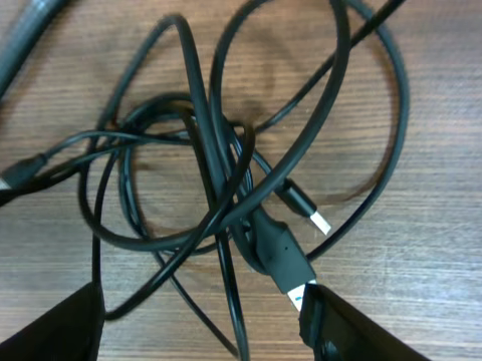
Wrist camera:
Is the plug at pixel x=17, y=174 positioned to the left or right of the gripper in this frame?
Left.
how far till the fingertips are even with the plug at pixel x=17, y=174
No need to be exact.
8 cm.
